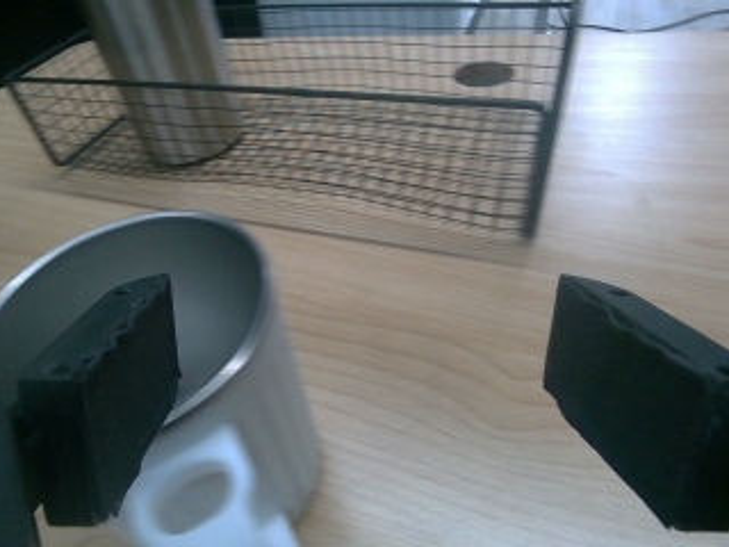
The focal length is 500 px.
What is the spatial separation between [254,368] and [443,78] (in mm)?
379

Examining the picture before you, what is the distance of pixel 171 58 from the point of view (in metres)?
0.325

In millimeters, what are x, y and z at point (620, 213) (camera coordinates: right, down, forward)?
(141, -33, 287)

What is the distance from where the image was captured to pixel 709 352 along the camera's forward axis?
0.069m

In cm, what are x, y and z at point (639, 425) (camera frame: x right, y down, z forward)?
(3.9, 2.2, 7.5)

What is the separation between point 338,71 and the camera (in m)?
0.469

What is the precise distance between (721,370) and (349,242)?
0.771 ft

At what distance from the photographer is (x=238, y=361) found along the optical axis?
112 millimetres

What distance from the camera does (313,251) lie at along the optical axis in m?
0.290

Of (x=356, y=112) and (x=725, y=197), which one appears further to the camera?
(x=356, y=112)

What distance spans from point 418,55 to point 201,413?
44.2 cm

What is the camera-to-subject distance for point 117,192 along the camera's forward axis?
1.181 feet

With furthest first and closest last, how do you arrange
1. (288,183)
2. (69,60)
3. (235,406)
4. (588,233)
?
(69,60) → (288,183) → (588,233) → (235,406)

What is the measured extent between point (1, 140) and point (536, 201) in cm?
49.5

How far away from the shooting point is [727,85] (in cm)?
36.8

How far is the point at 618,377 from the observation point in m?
0.078

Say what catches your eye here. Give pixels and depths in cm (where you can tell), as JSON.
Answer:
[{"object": "table", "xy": [682, 197], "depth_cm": 29.2}, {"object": "white handle", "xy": [203, 504]}]

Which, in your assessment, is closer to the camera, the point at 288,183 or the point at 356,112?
the point at 288,183
